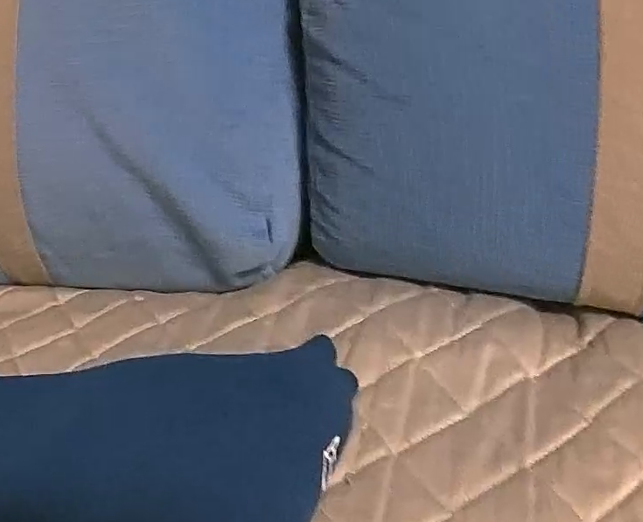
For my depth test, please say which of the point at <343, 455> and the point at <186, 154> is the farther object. the point at <186, 154>
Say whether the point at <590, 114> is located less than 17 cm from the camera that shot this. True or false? false
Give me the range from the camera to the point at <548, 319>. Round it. approximately 36 cm
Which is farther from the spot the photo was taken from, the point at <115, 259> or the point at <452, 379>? the point at <115, 259>
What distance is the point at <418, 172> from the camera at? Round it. approximately 35 cm
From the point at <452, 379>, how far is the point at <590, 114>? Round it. approximately 15 cm
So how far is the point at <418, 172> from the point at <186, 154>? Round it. approximately 13 cm
